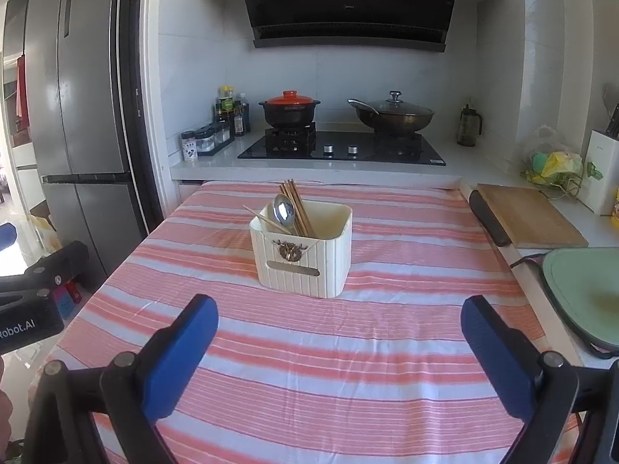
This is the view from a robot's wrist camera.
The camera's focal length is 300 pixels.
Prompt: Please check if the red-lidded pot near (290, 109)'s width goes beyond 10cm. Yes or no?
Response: yes

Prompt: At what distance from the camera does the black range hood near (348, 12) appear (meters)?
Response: 1.053m

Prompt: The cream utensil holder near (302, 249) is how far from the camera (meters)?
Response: 0.464m

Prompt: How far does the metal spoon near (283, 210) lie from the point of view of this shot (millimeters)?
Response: 538mm

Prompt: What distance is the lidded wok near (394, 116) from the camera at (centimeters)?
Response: 101.6cm

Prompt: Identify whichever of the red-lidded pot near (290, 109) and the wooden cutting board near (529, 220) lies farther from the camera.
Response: the red-lidded pot

